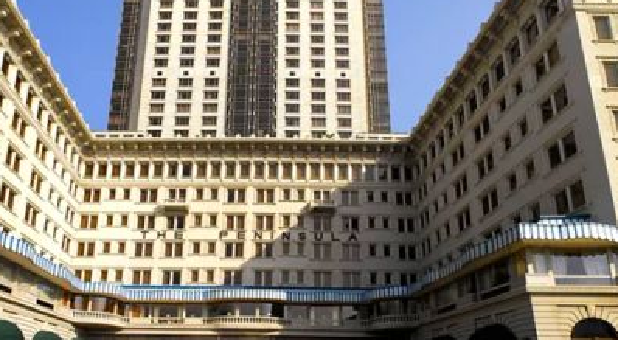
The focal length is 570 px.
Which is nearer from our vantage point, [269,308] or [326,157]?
[269,308]

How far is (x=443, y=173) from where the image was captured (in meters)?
50.2

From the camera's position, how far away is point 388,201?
5675 cm

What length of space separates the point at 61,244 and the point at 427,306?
101 ft

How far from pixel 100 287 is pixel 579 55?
121 feet

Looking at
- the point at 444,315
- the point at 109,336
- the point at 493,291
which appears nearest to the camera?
the point at 493,291

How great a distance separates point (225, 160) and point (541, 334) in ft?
116

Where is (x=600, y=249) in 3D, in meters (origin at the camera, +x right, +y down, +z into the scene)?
(14.31, 3.96, 30.13)

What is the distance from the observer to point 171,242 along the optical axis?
52.9 metres

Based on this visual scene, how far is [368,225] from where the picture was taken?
55582 mm

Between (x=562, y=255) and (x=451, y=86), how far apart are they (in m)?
20.4

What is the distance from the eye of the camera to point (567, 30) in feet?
113

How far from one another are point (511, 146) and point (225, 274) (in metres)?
27.1

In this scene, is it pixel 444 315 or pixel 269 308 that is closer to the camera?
pixel 444 315

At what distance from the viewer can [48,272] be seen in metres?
36.5

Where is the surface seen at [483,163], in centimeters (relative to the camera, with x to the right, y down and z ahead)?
(1237, -41, 4274)

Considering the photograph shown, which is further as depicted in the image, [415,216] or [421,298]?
[415,216]

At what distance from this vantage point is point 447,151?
49.3 meters

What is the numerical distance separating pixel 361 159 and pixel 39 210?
30.5 meters

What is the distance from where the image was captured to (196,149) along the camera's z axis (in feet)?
186

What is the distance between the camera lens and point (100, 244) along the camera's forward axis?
52.1m

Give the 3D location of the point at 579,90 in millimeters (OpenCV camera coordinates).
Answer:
(14507, -4254, 32862)

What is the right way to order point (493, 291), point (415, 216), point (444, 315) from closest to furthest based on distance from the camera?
point (493, 291)
point (444, 315)
point (415, 216)
